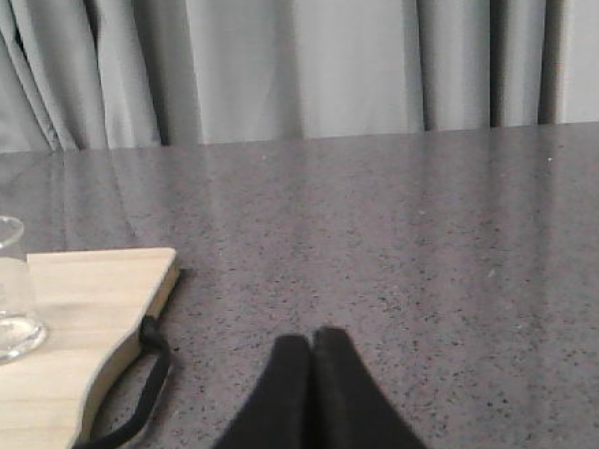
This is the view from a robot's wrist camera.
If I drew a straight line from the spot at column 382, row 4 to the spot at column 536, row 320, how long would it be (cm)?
Roughly 42.3 centimetres.

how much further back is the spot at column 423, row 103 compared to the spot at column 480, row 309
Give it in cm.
Roughly 35.1 centimetres.

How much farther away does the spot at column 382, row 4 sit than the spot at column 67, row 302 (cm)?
Roughly 29.2 centimetres.

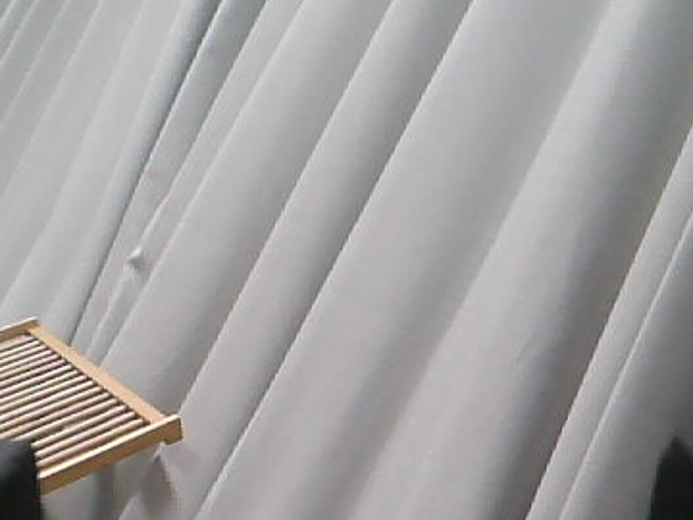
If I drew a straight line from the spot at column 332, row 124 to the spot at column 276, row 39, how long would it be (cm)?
Roughly 26.0 centimetres.

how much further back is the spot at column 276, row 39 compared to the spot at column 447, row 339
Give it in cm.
Roughly 36.3 centimetres.

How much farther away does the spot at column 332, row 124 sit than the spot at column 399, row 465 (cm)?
Roughly 15.9 centimetres.

